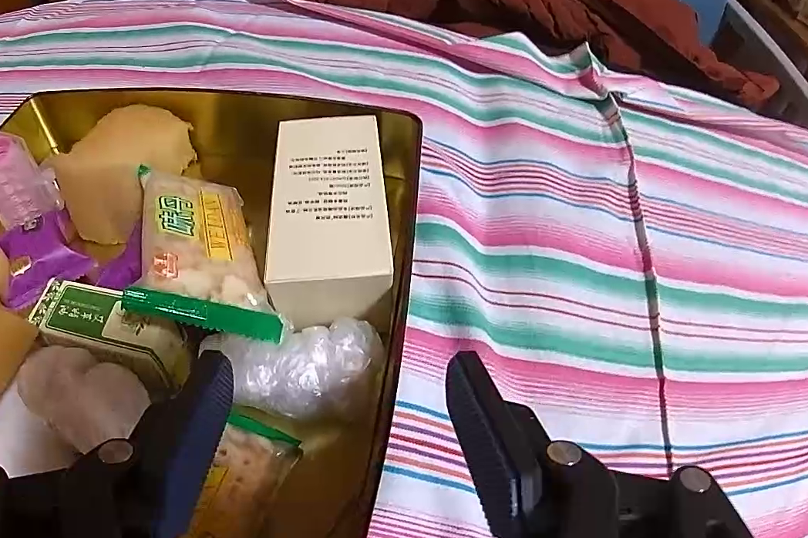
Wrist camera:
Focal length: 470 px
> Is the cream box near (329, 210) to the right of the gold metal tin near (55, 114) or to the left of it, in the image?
right
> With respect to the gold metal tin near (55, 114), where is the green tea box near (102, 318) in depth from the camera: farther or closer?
closer
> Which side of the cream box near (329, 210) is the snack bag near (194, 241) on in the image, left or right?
left
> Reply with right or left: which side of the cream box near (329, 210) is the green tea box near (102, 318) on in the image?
left
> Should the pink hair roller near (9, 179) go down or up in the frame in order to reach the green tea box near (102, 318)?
down
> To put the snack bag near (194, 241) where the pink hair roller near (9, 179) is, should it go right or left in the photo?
left
